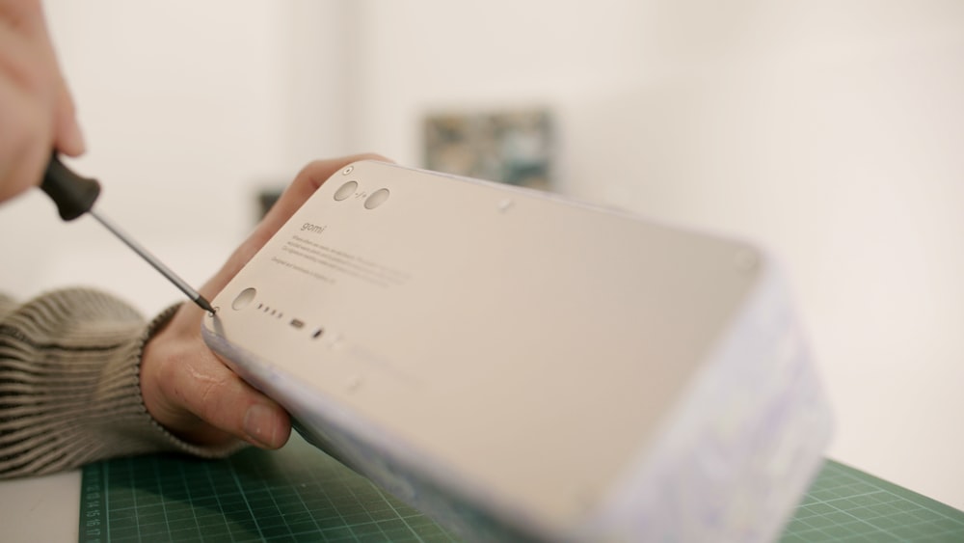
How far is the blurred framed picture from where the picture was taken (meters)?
2.56

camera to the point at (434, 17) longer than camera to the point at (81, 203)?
Yes

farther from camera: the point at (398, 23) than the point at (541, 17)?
Yes

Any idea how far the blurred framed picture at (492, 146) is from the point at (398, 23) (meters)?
0.88

